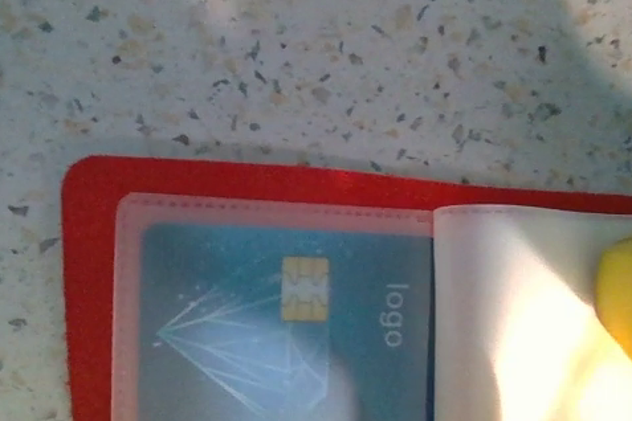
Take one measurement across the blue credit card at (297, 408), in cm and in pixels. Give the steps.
Physical size: about 5.4 cm
Opposite edges: (138, 406), (429, 410)
Size in pixels = sqrt((429 - 138)^2 + (410 - 406)^2) = 291 px
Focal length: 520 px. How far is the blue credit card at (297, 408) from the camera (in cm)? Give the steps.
Distance from the camera = focal length * physical size / size in pixels = 520 * 5.4 / 291 = 9.6 cm
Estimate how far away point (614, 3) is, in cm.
11.0
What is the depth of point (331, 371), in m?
0.095
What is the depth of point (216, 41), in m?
0.096
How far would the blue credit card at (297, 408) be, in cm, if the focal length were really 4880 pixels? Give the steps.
Distance from the camera = focal length * physical size / size in pixels = 4880 * 5.4 / 291 = 90.6 cm
